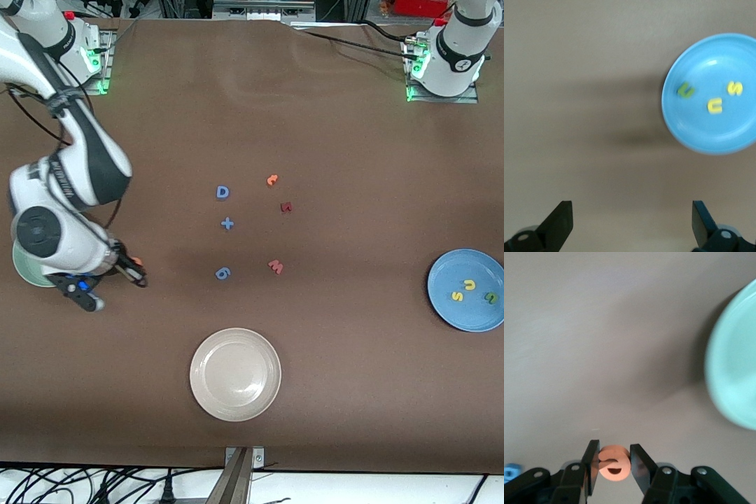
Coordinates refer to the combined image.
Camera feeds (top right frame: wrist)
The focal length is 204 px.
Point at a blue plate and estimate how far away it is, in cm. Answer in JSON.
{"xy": [723, 126], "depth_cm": 36.1}
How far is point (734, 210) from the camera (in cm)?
43.6
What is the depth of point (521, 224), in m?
0.460
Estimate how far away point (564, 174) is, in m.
0.411
